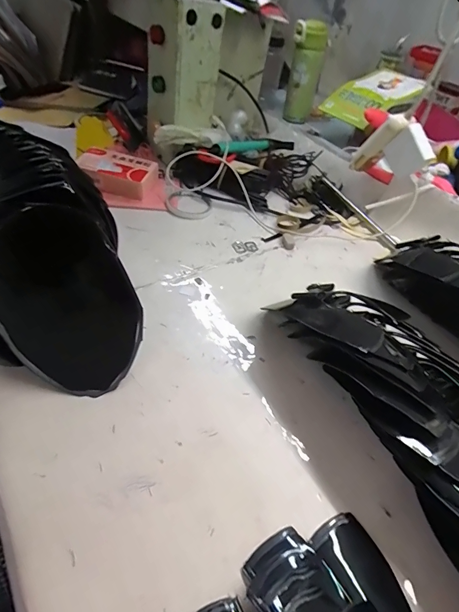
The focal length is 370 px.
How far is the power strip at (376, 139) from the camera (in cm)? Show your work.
Opposite edges: (404, 115), (354, 170)
True size ≈ 13.5 cm
Size in the image = √((404 - 354)² + (170 - 115)²) = 74 px
Depth = focal length · true size / size in the image = 370 · 13.5 / 74 = 67.5 cm
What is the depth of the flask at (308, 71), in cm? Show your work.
Opposite edges: (313, 18), (298, 123)
True size ≈ 25.5 cm
Size in the image = √((313 - 298)² + (123 - 18)²) = 106 px
Depth = focal length · true size / size in the image = 370 · 25.5 / 106 = 89.0 cm
